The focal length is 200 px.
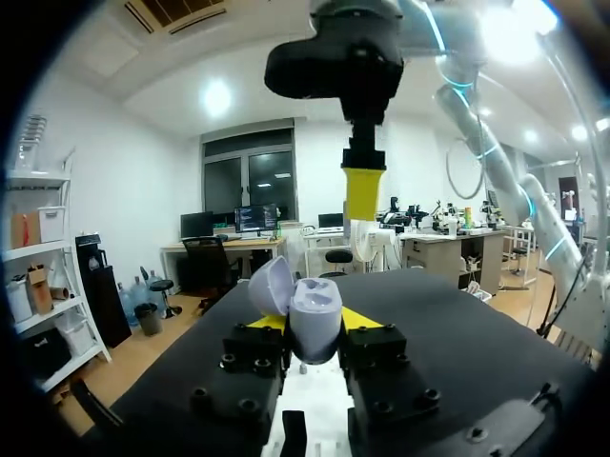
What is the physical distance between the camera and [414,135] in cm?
256.8

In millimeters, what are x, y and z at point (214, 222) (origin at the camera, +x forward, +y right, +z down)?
(3105, -1676, -180)

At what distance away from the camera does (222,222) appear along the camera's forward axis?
3104 millimetres

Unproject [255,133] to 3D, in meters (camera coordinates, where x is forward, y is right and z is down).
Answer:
(2.917, -0.955, -1.632)

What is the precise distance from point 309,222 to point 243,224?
3.086ft

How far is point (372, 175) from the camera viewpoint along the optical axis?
0.389 feet

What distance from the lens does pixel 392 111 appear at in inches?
98.98

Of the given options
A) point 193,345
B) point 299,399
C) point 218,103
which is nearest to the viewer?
point 299,399

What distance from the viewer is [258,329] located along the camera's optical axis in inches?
3.25

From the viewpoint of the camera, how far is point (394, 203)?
2.02 m

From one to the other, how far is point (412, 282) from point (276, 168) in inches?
111.21

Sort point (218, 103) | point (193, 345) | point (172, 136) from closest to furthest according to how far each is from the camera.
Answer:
point (193, 345), point (218, 103), point (172, 136)

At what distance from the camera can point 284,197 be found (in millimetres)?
3012

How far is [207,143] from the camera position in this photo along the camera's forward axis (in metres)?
2.97

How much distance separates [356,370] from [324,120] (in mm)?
3220

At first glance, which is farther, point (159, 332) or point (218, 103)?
point (218, 103)

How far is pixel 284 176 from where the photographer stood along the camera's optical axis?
2978 millimetres

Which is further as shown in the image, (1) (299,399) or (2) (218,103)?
(2) (218,103)

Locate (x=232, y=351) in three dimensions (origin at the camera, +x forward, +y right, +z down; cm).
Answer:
(6.9, -3.5, 5.0)

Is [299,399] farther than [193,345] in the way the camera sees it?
No

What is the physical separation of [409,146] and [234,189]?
2840 millimetres

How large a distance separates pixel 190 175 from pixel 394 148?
129.84 inches

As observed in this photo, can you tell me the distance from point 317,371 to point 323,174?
279.2cm
